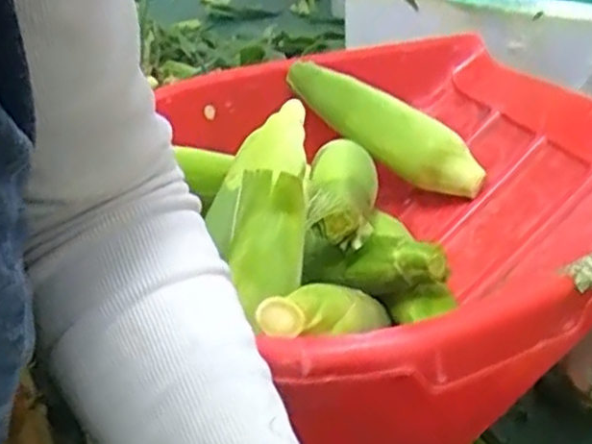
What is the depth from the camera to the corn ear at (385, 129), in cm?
67.8
